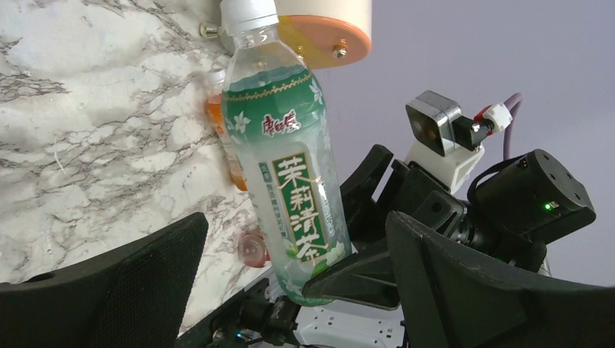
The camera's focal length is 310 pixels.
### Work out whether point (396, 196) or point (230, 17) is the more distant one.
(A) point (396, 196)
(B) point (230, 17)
(A) point (396, 196)

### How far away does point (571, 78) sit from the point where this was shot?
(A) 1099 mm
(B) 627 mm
(B) 627 mm

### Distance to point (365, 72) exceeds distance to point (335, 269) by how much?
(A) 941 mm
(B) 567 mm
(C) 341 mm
(B) 567 mm

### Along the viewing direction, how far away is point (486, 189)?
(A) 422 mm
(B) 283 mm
(B) 283 mm

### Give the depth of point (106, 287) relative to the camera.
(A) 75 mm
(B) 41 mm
(A) 75 mm

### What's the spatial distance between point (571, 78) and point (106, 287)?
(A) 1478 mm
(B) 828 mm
(B) 828 mm

